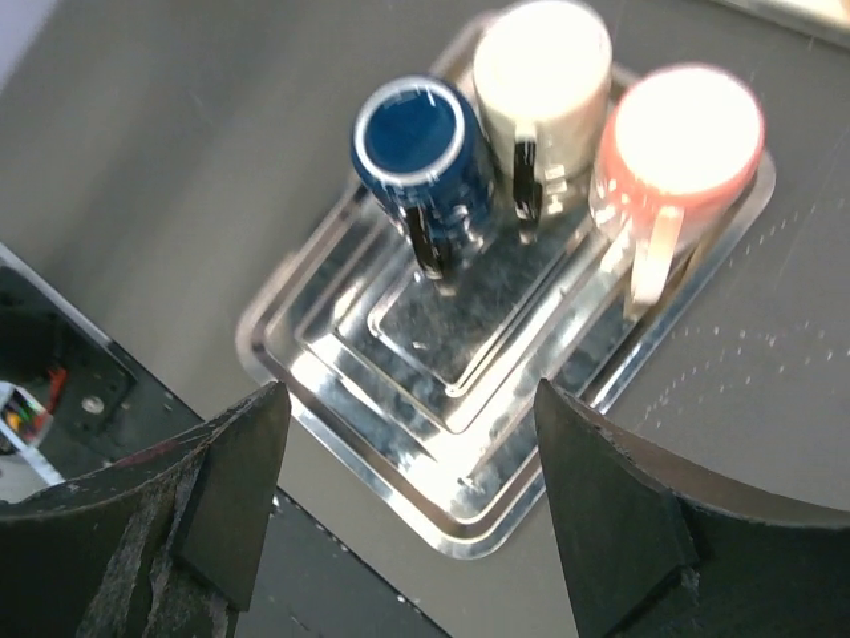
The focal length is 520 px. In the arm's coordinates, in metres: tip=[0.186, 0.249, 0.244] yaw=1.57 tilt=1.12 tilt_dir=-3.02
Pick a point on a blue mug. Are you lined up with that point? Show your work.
Blue mug: pixel (420, 153)
Where the gripper would land if it went straight down: (495, 424)
Offset right in the image ~ -0.031 m
Offset up in the image ~ 0.161 m
Image right, in the arm's axes = (cos(yaw), sin(yaw)) = (cos(1.57), sin(1.57)) = (0.001, 1.000)
Image up, in the arm's axes = (-sin(yaw), cos(yaw)) = (-1.000, 0.001)
Move = offset right * image right + offset up * image up = -0.031 * (0.001, 1.000) + 0.161 * (-1.000, 0.001) = (-0.161, -0.031) m
Target = tip + move = (0.186, 0.249) + (-0.161, -0.031) = (0.025, 0.218) m
Distance to move = sqrt((-0.161)**2 + (-0.031)**2) = 0.164 m
Lined up (within 0.02 m)? 0.164 >= 0.02, so no
